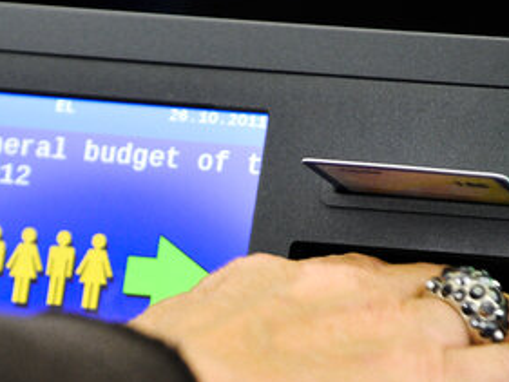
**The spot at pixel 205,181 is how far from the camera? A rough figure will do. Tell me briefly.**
About 63cm from the camera.

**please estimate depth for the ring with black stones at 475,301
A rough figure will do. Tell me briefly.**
I'd estimate 58cm.

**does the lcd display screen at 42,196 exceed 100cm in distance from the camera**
No

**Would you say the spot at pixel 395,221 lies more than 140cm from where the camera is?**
No

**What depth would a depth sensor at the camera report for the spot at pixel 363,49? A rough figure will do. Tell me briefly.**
63cm from the camera.

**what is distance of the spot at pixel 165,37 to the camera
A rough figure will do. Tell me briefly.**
Maybe 65cm.

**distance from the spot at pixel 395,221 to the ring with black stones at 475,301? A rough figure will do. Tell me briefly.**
The distance is about 4cm.

